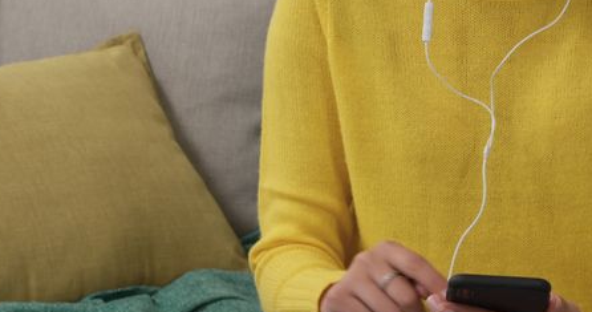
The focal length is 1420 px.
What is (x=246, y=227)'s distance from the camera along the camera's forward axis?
6.83 ft

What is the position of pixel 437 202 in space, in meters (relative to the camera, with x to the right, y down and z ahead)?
(0.14, 0.05, 1.38)

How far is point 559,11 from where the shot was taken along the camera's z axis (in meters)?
1.40

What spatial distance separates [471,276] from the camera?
1108mm

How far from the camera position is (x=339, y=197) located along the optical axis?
4.70 feet

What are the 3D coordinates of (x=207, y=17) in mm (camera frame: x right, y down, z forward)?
(-128, -202, 2115)

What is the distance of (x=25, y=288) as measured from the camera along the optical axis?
1.81m

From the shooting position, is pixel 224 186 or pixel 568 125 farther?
pixel 224 186

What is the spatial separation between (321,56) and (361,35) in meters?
0.05

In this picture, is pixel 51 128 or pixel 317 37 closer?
pixel 317 37

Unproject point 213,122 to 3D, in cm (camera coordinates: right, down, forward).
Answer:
(-12, -5, 209)

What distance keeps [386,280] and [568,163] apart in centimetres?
27

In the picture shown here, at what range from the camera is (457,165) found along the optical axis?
4.52ft

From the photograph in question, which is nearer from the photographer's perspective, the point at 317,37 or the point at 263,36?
the point at 317,37

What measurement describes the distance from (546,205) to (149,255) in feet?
2.29

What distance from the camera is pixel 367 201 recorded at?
1.41 metres

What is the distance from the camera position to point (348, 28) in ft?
4.66

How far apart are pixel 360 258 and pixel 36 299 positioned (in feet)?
2.33

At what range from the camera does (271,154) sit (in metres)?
1.42

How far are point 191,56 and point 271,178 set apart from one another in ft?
2.36

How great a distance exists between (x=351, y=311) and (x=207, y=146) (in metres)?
0.90
